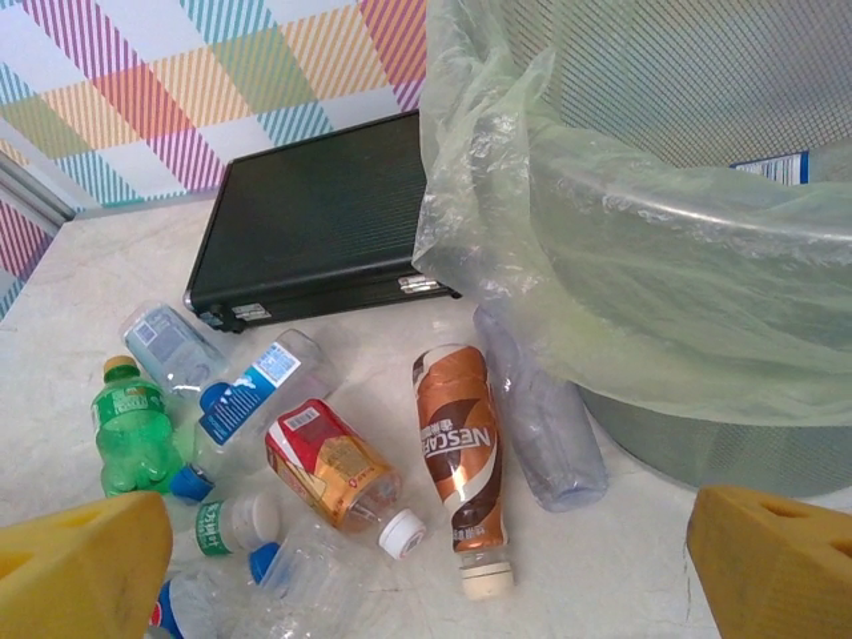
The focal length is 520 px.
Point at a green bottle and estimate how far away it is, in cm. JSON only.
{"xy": [135, 426], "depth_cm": 44.7}
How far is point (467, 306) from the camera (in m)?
0.465
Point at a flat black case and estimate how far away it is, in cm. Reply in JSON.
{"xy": [321, 214], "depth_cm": 49.4}
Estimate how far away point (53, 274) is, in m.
0.717
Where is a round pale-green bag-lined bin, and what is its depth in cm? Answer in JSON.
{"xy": [719, 446], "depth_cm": 24.9}
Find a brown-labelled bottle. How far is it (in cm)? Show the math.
Location: (453, 454)
Edges: (447, 344), (483, 597)
Apparent size = sqrt((483 - 447)**2 + (597 - 344)**2) = 256 px
True size ~ 16.3 cm
Distance = focal length * true size / apparent size = 520 * 16.3 / 256 = 33.1 cm
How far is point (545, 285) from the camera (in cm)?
14.5
